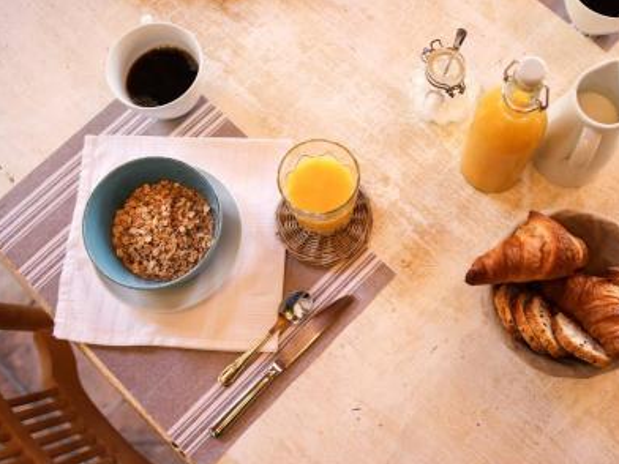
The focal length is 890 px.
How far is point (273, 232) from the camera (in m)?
1.023
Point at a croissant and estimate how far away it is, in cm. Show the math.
Pixel: (531, 254)
Opposite edges: (468, 272), (581, 240)
Apparent size = √((581 − 468)² + (272 − 240)²) = 117 px
Physical size ≈ 11.7 cm
Distance = focal length × physical size / apparent size = 890 × 11.7 / 117 = 89.0 cm
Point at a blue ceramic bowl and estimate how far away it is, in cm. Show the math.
Pixel: (119, 196)
Opposite edges: (92, 261), (193, 168)
Apparent size = √((193 − 92)² + (261 − 168)²) = 137 px
Physical size ≈ 15.0 cm
Distance = focal length × physical size / apparent size = 890 × 15.0 / 137 = 97.4 cm
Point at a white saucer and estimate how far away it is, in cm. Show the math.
Pixel: (206, 273)
Opposite edges: (147, 310), (240, 221)
Apparent size = √((240 − 147)² + (310 − 221)²) = 129 px
Physical size ≈ 14.2 cm
Distance = focal length × physical size / apparent size = 890 × 14.2 / 129 = 98.0 cm
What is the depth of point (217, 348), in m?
0.983
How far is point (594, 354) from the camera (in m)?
0.859
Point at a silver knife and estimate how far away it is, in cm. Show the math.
Pixel: (280, 365)
Opposite edges: (212, 436), (346, 295)
Apparent size = √((346 − 212)² + (436 − 295)²) = 195 px
Physical size ≈ 21.6 cm
Distance = focal length × physical size / apparent size = 890 × 21.6 / 195 = 98.6 cm
